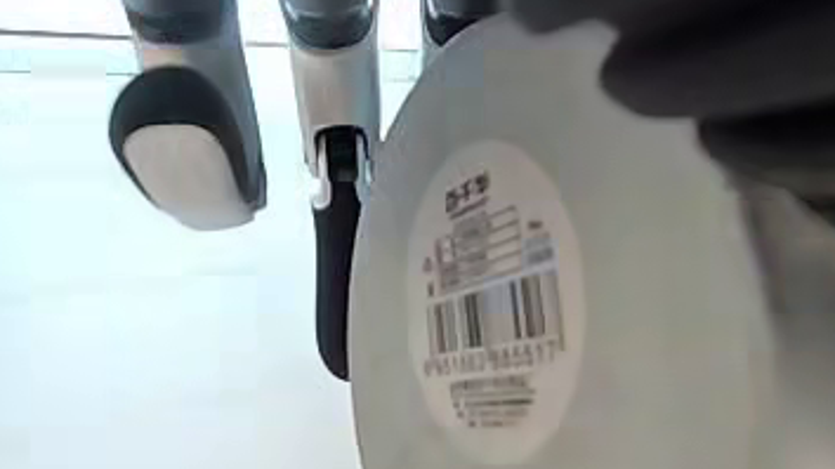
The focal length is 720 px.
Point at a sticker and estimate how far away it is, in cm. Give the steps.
Position in the image: (494, 258)
Endpoints: (496, 142), (496, 463)
Apparent size = 463 − 142 = 321 px
Physical size ≈ 3.9 cm
Depth = focal length × physical size / apparent size = 720 × 3.9 / 321 = 8.7 cm
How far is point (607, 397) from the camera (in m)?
0.07
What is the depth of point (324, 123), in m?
0.16
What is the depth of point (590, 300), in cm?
7.5
